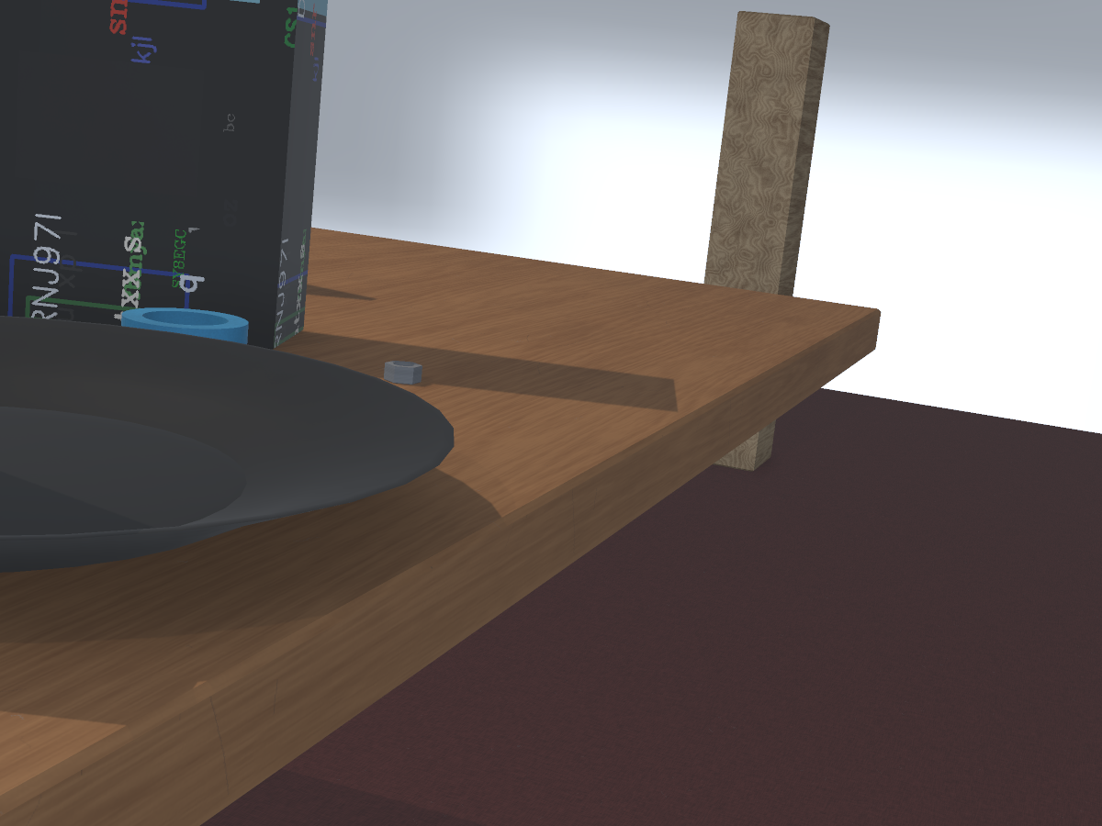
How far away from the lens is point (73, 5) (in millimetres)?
618

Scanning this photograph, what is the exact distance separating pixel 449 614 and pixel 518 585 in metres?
0.05

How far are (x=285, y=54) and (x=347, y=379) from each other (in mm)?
197

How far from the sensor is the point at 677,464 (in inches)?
23.17

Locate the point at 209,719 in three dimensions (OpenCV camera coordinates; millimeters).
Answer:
(-64, 58, 288)

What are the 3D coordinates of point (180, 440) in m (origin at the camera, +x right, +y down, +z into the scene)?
(-0.110, 0.008, 0.454)

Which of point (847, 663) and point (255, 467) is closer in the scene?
point (255, 467)

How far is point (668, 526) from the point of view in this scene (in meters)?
3.05

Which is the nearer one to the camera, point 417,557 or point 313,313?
point 417,557

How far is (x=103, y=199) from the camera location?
2.075 ft

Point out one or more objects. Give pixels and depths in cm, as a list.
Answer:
- nut [402, 372]: 59.7 cm

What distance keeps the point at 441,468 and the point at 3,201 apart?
275 mm

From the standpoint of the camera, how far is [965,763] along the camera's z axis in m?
2.03

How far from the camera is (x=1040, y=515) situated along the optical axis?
3.48 m

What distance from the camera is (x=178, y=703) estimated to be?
279 millimetres

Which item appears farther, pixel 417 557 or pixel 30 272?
pixel 30 272

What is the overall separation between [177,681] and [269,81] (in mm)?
383

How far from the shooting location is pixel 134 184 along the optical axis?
0.63 metres
